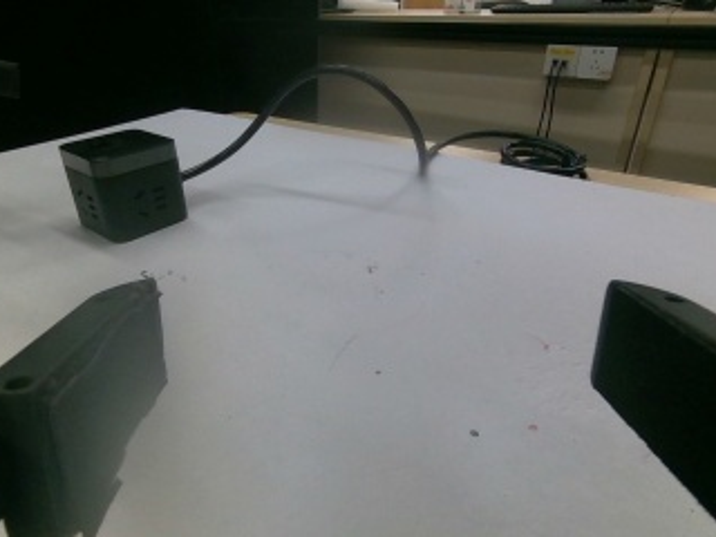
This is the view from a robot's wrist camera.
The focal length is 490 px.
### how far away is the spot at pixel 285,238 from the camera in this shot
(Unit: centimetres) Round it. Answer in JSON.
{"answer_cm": 31}

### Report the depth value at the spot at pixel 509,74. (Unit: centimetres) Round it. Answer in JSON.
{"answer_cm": 141}

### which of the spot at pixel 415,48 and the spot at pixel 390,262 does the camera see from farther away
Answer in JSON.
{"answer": "spot at pixel 415,48"}

